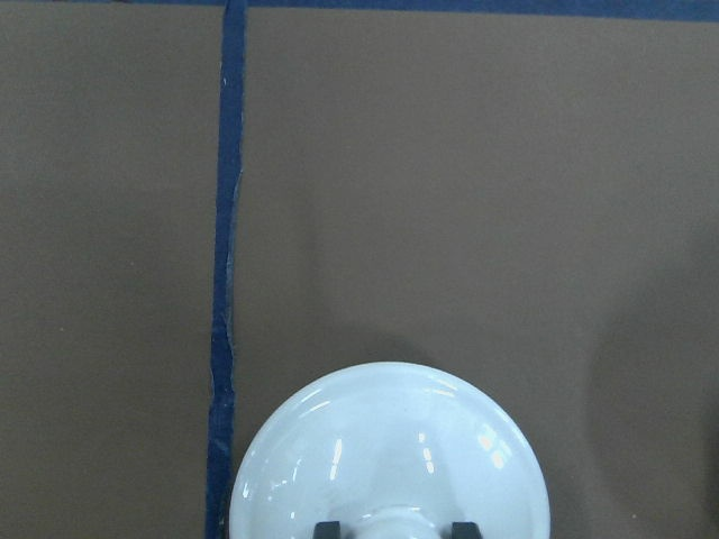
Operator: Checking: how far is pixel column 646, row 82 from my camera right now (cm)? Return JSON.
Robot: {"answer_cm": 21.2}
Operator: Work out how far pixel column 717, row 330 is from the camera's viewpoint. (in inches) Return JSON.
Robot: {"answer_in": 8.2}
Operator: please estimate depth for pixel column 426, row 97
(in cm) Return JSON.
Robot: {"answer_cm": 20.9}
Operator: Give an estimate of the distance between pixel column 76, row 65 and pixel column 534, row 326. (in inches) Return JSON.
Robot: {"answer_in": 8.2}
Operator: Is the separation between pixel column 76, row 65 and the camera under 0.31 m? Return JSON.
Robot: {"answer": true}
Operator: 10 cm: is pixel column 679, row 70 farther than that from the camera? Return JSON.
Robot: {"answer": true}
